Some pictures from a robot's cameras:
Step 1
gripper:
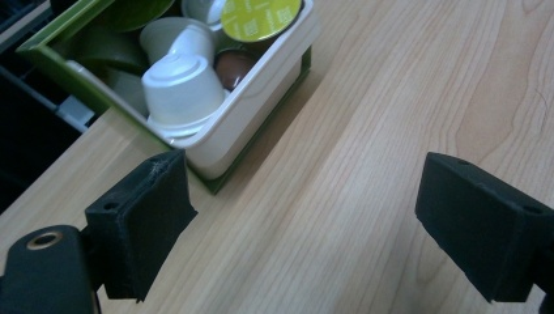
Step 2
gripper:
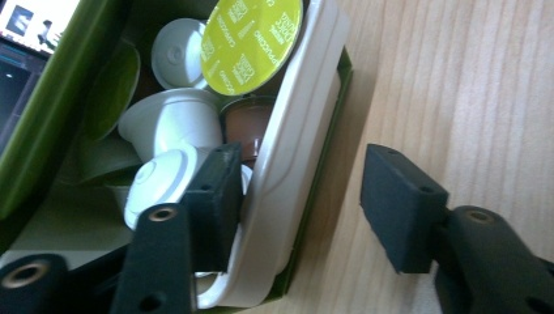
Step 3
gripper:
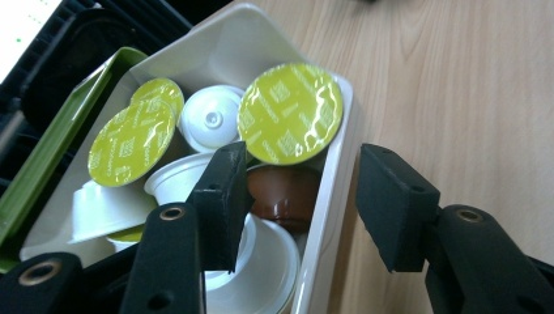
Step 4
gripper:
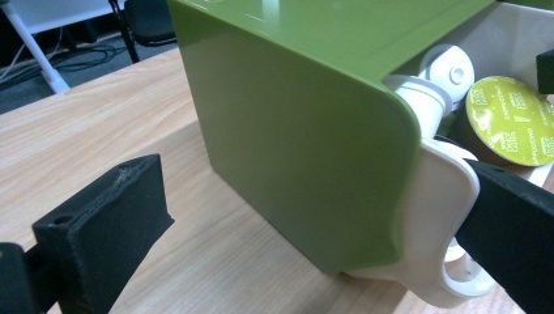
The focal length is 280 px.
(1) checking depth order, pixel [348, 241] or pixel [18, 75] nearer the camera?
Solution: Pixel [348, 241], it seems.
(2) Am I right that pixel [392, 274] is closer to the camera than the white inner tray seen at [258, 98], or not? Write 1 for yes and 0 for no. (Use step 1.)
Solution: 1
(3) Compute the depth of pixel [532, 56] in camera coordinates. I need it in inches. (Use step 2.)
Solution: Roughly 4.0 in from the viewpoint.
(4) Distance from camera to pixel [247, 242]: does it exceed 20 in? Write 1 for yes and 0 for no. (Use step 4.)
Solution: 0
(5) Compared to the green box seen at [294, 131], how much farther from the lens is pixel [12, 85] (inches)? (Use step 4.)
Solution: About 54.0 in.
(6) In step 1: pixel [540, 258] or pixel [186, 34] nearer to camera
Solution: Pixel [540, 258] is the nearer one.
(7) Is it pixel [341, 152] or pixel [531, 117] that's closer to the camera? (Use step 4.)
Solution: It looks like pixel [341, 152] is nearer.
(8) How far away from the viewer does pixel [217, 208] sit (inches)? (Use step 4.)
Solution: 8.0 in.
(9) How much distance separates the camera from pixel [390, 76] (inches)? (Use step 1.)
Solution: 8.0 in, roughly.
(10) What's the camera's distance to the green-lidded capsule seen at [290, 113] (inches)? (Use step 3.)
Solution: Looks like 5.5 in.
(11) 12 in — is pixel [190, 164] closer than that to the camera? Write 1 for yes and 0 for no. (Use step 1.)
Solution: 1
